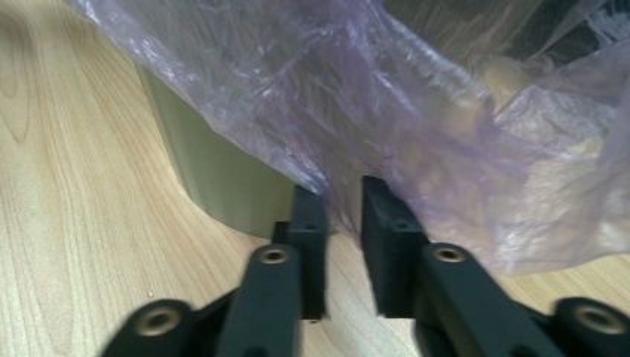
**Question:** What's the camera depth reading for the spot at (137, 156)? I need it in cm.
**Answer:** 21.4 cm

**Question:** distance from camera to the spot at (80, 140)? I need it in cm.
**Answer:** 21.4 cm

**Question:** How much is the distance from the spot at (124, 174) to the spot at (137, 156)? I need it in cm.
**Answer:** 1.6 cm

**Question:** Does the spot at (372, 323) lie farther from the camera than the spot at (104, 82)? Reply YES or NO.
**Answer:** NO

